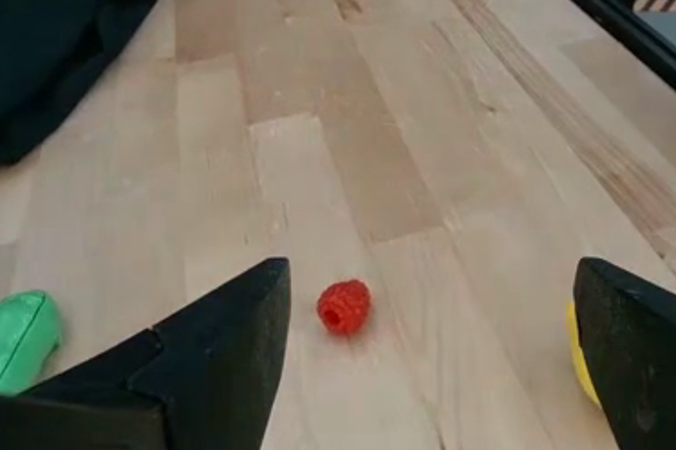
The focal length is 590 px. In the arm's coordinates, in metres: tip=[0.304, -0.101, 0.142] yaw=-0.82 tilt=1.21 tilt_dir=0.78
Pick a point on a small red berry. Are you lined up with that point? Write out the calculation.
Small red berry: at (344, 304)
Spot straight below the gripper: below the image
Gap right in the image ≈ -0.039 m
Gap up in the image ≈ 0.096 m
Image right, in the arm's axes = (cos(yaw), sin(yaw)) = (cos(-0.82), sin(-0.82)) = (0.682, -0.731)
Image up, in the arm's axes = (-sin(yaw), cos(yaw)) = (0.731, 0.682)
Move = gap right * image right + gap up * image up = -0.039 * (0.682, -0.731) + 0.096 * (0.731, 0.682) = (0.044, 0.094) m
Target = tip + move = (0.304, -0.101) + (0.044, 0.094) = (0.348, -0.007) m
Distance to move = sqrt(0.044^2 + 0.094^2) = 0.104 m
Lined up (within 0.02 m)? 0.104 >= 0.02, so no
